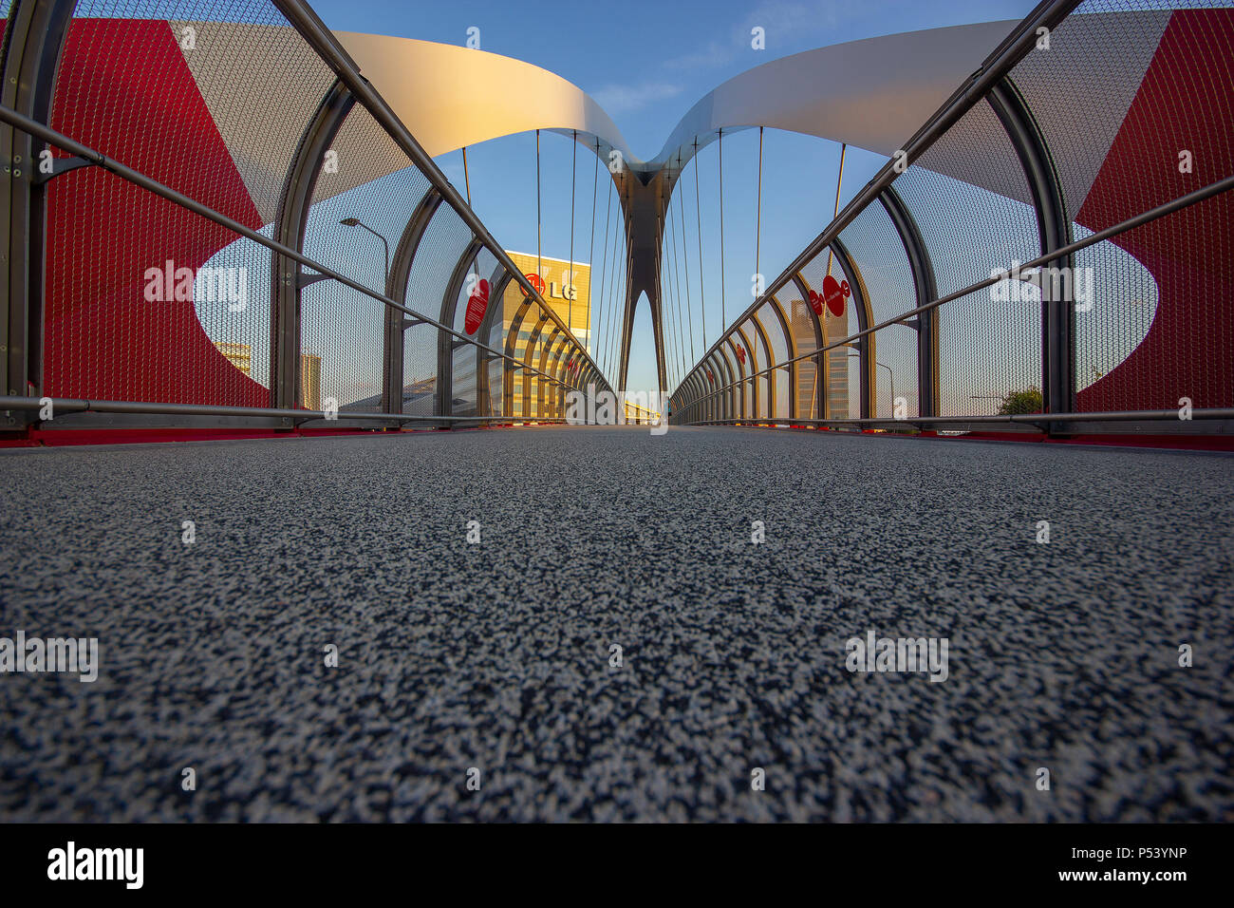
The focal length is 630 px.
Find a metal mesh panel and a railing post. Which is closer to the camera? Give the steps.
Metal mesh panel: at (354, 257), depth ≈ 446.8 cm
Railing post: at (1050, 242), depth ≈ 358.5 cm
Compare the depths: 358.5 < 446.8
Answer: railing post
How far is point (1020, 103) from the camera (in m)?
3.602
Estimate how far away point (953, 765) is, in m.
1.011
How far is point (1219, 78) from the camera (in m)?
3.133
